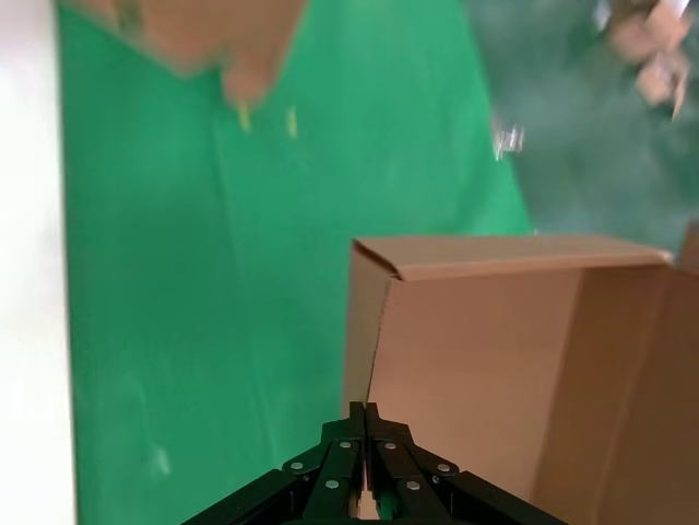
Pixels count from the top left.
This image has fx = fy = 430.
what is distance of the cloth at pixel <217, 273> to the camera
Report lengths in millimetres.
=> 363 mm
How far is the spot at pixel <214, 405> from me, looking through this camera (millimetres)?
=> 325 mm
Estimate the distance that separates the cloth at pixel <217, 273> and the spot at pixel <132, 477>. Report lengths in millimetres.
=> 160 mm
